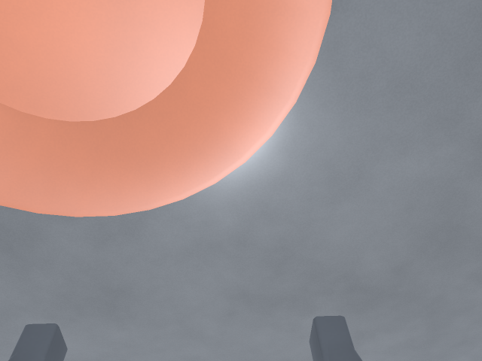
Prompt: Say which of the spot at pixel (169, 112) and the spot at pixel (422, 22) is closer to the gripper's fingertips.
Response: the spot at pixel (169, 112)

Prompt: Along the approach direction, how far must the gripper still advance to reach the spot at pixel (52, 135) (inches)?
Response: about 3.0 inches

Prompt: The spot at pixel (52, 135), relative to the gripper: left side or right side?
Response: left

